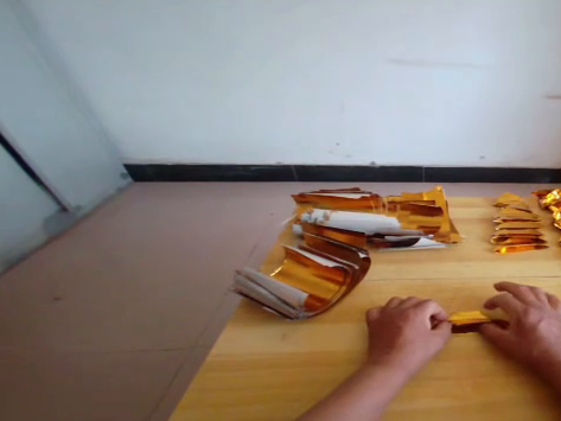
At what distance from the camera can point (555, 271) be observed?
0.46 metres

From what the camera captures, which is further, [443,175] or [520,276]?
[443,175]

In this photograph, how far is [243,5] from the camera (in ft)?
5.04

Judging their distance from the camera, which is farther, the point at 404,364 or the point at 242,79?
the point at 242,79

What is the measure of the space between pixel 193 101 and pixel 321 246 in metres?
1.43

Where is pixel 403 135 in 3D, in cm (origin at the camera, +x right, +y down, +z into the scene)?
(50.8, -45.7, 165.6)

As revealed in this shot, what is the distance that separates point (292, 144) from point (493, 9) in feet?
3.68

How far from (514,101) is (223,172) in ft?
4.68

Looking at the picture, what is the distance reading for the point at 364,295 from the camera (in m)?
0.53

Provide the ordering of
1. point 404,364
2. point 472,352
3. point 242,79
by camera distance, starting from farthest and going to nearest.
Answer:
point 242,79, point 472,352, point 404,364

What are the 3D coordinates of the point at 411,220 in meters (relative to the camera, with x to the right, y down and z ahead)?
(0.213, 0.025, 0.650)

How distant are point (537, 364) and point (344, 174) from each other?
5.398ft

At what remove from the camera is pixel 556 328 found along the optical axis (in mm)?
332

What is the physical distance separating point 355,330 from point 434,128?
1427 millimetres

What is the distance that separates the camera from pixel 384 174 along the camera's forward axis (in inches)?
72.55

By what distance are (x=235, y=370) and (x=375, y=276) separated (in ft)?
0.71

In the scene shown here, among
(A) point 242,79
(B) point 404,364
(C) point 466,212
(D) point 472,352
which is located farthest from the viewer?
(A) point 242,79

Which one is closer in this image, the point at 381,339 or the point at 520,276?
the point at 381,339

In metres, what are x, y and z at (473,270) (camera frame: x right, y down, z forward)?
(0.270, 0.125, 0.515)

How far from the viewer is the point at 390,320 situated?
1.353ft

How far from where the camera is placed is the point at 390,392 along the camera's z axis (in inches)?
13.52

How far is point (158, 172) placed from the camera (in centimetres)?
220.6

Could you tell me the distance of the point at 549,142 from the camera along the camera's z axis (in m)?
1.51
